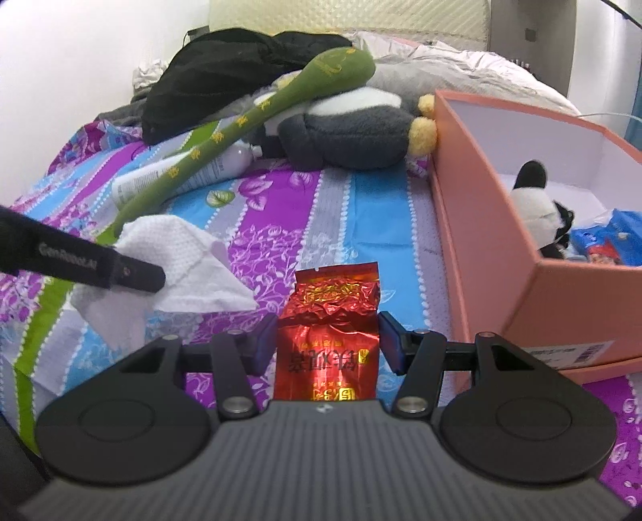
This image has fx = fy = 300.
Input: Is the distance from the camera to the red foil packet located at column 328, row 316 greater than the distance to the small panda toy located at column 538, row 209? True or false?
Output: False.
